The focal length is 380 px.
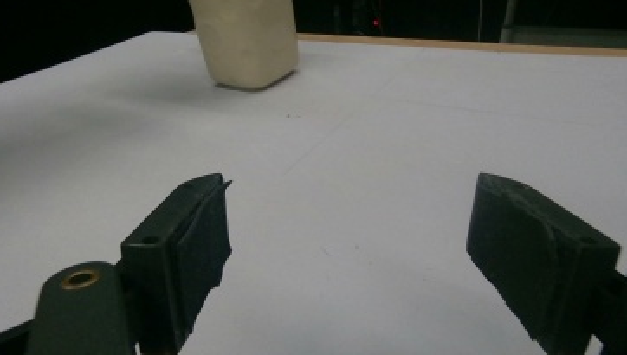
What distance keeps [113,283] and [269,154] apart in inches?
8.45

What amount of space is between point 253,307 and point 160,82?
1.179ft

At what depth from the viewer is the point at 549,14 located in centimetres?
141.7

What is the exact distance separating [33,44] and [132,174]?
922mm

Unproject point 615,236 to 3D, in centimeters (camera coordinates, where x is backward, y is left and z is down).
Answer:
(-17.9, -14.7, 2.9)

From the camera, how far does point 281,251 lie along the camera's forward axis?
7.64 inches

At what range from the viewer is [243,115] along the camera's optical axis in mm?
340

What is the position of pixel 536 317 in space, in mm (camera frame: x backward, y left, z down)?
(-78, -47, 30)

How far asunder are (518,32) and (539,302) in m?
1.625

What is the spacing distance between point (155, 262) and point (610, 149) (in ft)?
0.902

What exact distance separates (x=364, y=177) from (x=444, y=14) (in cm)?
156.0

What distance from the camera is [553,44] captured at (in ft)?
4.446

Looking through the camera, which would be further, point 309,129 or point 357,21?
point 357,21

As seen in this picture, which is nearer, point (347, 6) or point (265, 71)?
point (265, 71)

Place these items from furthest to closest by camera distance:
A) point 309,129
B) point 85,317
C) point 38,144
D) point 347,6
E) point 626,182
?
point 347,6, point 38,144, point 309,129, point 626,182, point 85,317

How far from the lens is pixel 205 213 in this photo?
0.276 feet

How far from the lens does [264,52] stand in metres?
0.365

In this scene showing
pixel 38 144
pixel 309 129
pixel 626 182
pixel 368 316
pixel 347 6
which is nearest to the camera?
pixel 368 316

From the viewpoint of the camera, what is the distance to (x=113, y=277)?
0.066 metres

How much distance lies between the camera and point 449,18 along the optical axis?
5.064 ft

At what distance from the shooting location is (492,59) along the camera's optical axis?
381 mm

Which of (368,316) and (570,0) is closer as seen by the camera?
(368,316)

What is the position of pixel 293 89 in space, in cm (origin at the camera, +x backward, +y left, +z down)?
(-37.8, 2.0, -8.8)
